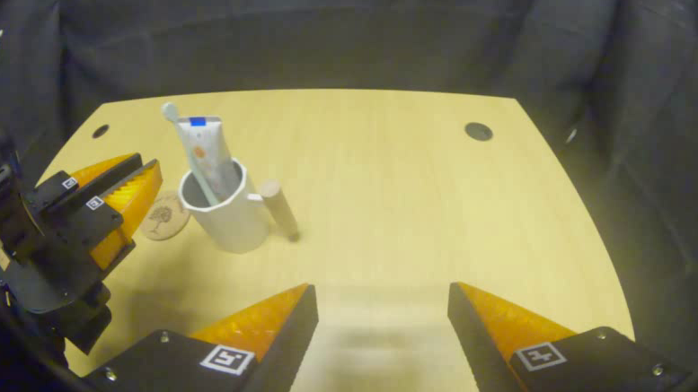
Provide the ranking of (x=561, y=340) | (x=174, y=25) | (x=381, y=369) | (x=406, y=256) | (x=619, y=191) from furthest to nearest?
(x=174, y=25)
(x=619, y=191)
(x=406, y=256)
(x=381, y=369)
(x=561, y=340)

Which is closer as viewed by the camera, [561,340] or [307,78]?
[561,340]

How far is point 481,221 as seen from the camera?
1.130 feet

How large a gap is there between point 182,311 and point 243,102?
472 millimetres

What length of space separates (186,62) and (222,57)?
115 millimetres

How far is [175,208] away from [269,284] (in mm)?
201

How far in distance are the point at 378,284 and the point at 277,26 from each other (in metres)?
0.57

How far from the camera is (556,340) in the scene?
73mm

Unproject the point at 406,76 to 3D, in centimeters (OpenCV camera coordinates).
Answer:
(11.9, -28.9, 55.7)

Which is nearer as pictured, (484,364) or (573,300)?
(484,364)

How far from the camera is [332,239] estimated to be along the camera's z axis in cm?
34.6

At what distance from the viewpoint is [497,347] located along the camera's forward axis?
8.0 centimetres

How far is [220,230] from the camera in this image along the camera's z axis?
28.3cm

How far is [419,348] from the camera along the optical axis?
0.25 metres

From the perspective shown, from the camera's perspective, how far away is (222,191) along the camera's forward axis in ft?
0.97

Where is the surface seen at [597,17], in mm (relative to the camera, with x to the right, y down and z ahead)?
(531, -426, 320)

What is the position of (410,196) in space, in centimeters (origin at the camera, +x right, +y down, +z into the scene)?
(8.3, 0.2, 38.1)

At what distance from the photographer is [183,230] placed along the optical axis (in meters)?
0.35

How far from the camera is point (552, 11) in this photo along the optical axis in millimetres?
362

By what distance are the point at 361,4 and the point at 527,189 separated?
1.595ft

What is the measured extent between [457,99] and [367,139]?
0.25 m

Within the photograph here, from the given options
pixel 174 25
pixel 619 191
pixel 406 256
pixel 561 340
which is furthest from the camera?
pixel 174 25

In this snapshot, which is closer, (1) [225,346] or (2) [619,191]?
(1) [225,346]
